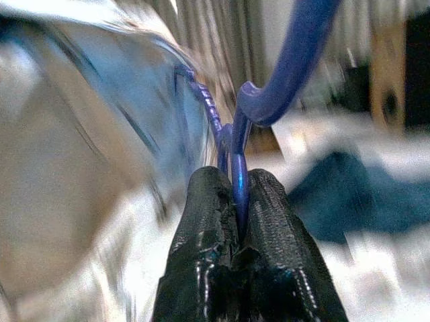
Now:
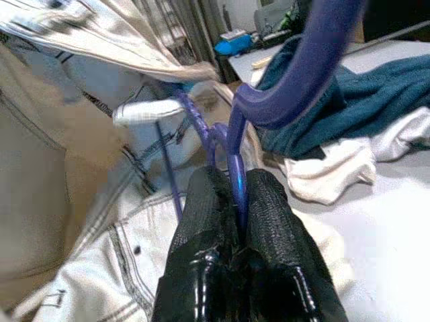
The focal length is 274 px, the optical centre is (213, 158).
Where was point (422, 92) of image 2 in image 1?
out of view
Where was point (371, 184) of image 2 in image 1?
[393, 296]
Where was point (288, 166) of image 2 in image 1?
hidden
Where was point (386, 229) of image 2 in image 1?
out of view
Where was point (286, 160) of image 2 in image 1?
hidden
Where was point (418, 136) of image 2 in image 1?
out of view
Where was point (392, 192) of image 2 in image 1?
[412, 309]
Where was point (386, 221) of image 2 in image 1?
out of view
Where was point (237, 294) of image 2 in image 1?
on the gripper
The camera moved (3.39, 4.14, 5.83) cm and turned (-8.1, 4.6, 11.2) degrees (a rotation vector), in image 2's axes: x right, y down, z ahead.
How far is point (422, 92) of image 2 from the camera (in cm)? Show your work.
Same point in image 1: out of view, so can't triangulate
Estimated depth ≈ 27.3 cm
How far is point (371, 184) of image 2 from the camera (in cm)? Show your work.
Same point in image 1: (393, 296)
Lens distortion: small
Corrected for the turn = (393, 296) rotated by (8.1, -4.6, -11.2) degrees = (373, 214)
Disparity in y = 214 − 184 = 30 px
Pixels from centre = 214 − 158 = 56 px
Depth = (focal length × move down − pixels from centre × move ahead) ÷ disparity = (274 × 4.14 − 56 × 5.83) ÷ 30 = (1134.36 − 326.48) ÷ 30 = 807.88 ÷ 30 = 26.9 cm
